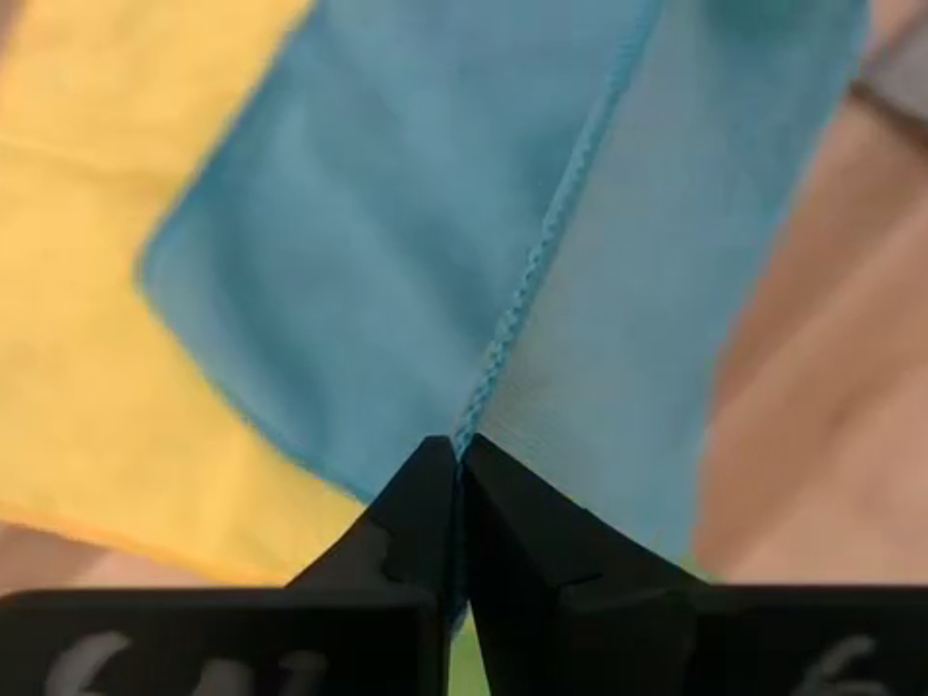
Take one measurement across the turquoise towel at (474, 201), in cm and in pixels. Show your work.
Real size: about 21.9 cm
Edge pixels: (239, 119), (743, 295)
Apparent size = sqrt((743 - 239)^2 + (295 - 119)^2) = 534 px
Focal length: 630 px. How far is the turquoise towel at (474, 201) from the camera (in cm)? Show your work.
Depth = focal length * real size / apparent size = 630 * 21.9 / 534 = 25.8 cm
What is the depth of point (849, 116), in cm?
27.0
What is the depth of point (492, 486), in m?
0.083
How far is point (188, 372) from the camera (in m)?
0.248
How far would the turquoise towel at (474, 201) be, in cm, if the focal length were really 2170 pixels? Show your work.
Depth = focal length * real size / apparent size = 2170 * 21.9 / 534 = 89.0 cm
